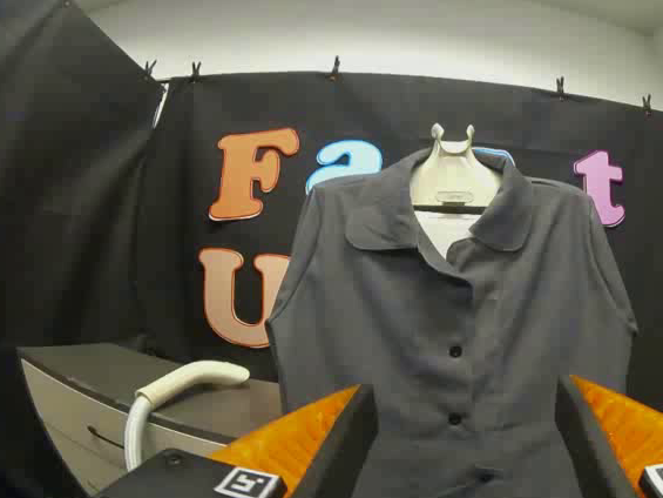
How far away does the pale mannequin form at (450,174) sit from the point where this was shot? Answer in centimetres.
about 49.8 cm
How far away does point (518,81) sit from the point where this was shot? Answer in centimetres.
about 119.4 cm
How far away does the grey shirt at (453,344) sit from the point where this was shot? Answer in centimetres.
about 41.0 cm
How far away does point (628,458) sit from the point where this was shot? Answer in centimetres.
about 6.7 cm
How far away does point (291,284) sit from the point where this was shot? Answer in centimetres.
about 46.9 cm
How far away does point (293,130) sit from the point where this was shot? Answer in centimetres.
about 122.3 cm
